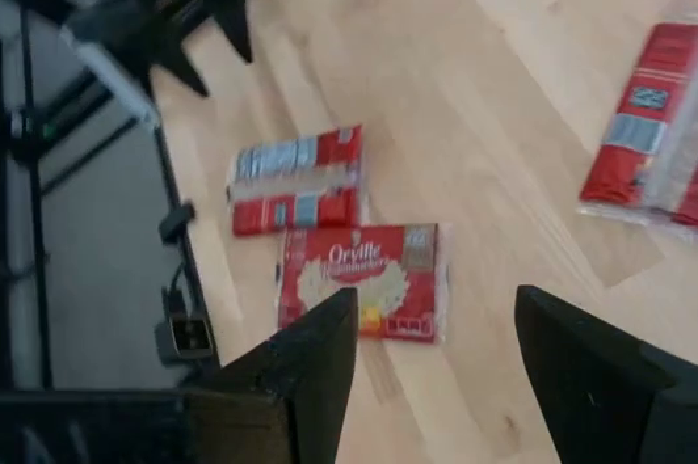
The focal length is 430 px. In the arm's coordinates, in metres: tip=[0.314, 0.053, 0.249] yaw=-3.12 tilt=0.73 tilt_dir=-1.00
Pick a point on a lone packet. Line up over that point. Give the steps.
Lone packet: pixel (694, 117)
Where the gripper would land: (545, 325)
Error right in the picture ≈ 0.120 m
Error up in the picture ≈ 0.150 m
Picture right, in the arm's axes = (cos(yaw), sin(yaw)) = (cos(-3.12), sin(-3.12)) = (-1.000, -0.022)
Picture up, in the arm's axes = (-sin(yaw), cos(yaw)) = (0.022, -1.000)
Move = error right × picture right + error up × picture up = 0.120 × (-1.000, -0.022) + 0.150 × (0.022, -1.000) = (-0.117, -0.153) m
Goal = tip + move = (0.314, 0.053) + (-0.117, -0.153) = (0.197, -0.100) m
Length of the move = √((-0.117)² + (-0.153)²) = 0.193 m
Lined up already (within 0.02 m)? 0.193 ≥ 0.02, so no
